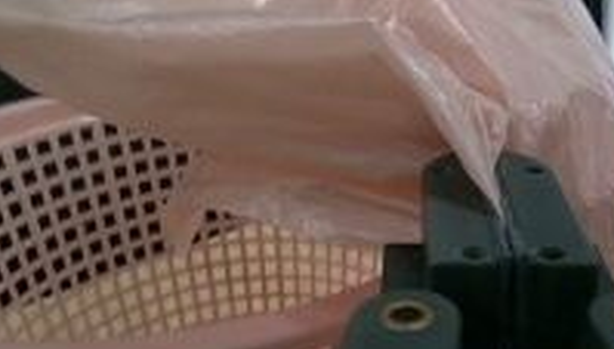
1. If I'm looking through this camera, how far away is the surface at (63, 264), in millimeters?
About 382 mm
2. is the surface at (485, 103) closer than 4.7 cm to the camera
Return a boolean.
False
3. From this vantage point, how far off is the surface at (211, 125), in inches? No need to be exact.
About 6 in
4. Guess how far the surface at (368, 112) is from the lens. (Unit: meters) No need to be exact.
About 0.13 m
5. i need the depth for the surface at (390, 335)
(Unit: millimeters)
About 67 mm
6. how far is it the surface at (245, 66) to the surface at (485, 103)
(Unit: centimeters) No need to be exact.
About 4 cm
